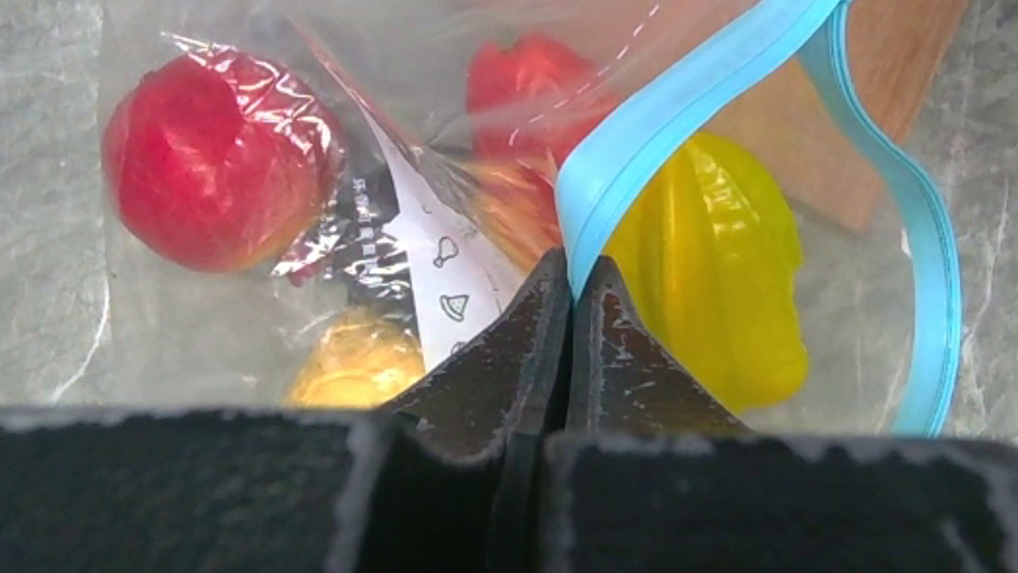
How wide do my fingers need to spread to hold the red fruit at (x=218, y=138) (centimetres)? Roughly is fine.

7 centimetres

